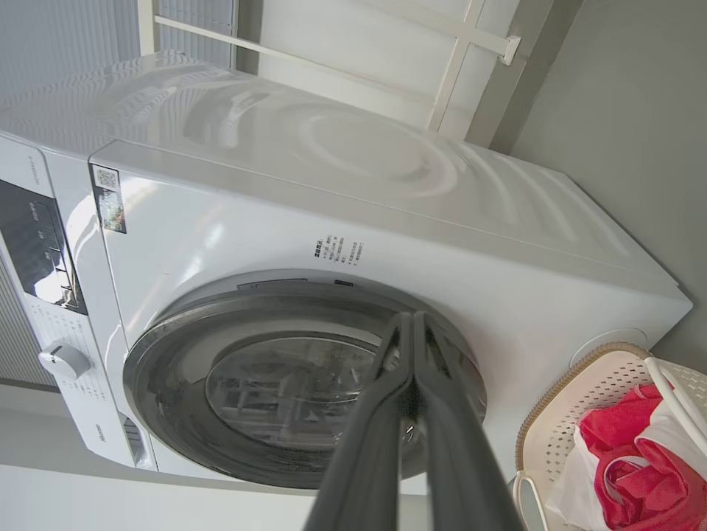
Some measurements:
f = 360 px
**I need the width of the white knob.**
6 centimeters

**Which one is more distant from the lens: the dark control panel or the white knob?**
the white knob

